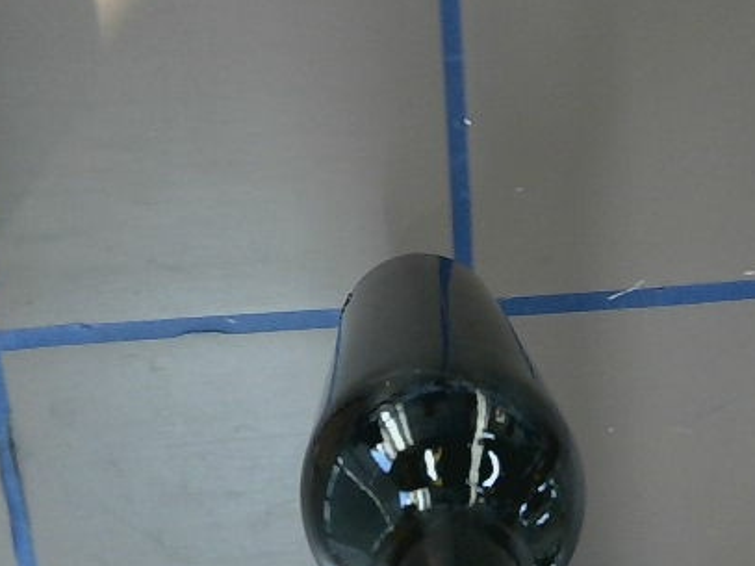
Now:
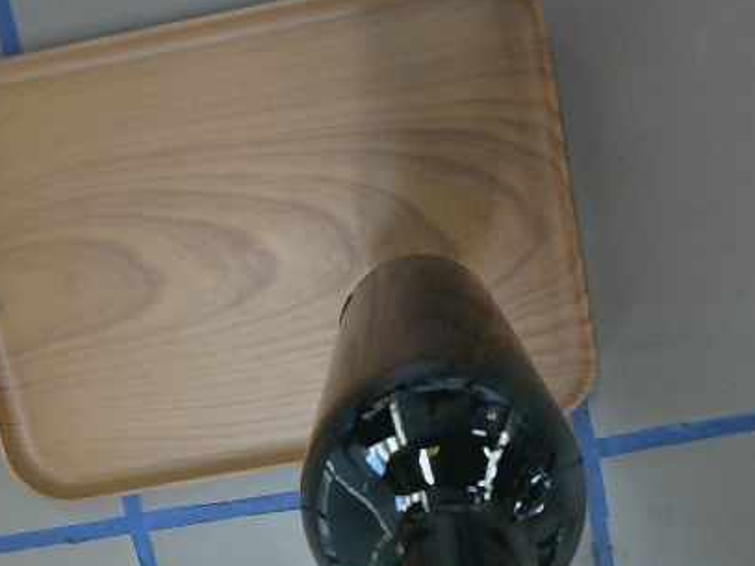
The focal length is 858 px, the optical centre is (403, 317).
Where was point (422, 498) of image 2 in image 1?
moved
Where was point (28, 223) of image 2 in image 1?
out of view
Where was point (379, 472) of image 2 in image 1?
moved
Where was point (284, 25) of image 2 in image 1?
out of view
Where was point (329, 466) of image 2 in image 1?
moved
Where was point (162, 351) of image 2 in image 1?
out of view
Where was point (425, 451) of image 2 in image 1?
moved
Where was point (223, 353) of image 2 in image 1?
out of view
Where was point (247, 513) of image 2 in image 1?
out of view
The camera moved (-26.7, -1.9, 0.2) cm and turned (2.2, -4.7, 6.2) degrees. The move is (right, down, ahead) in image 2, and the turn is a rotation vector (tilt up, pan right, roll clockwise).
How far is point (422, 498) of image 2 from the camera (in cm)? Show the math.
Same point in image 1: it moved, so can't triangulate
Estimated depth ≈ 19.1 cm
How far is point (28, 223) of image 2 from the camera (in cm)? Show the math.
Same point in image 1: out of view, so can't triangulate
Estimated depth ≈ 43.0 cm
